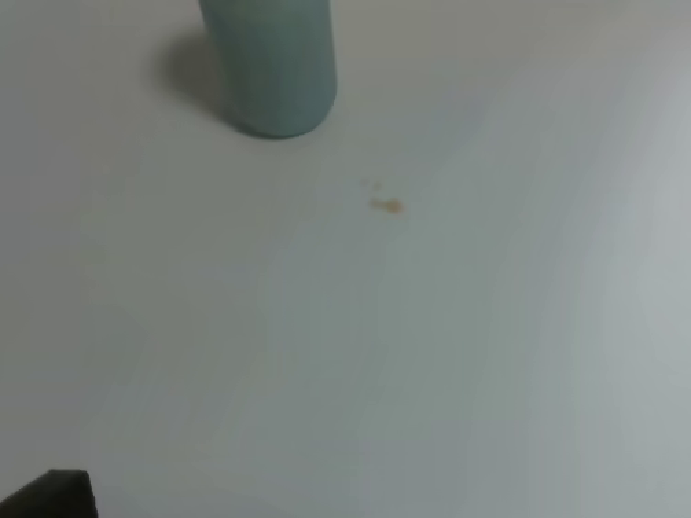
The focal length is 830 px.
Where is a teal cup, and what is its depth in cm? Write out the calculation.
Location: (271, 62)
Opposite edges: (221, 69), (335, 69)
Apparent size = 335 - 221 = 114 px
Physical size ≈ 6.2 cm
Depth = focal length × physical size / apparent size = 830 × 6.2 / 114 = 45.1 cm
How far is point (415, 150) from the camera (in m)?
0.486
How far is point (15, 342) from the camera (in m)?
0.402
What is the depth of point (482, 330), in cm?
41.5
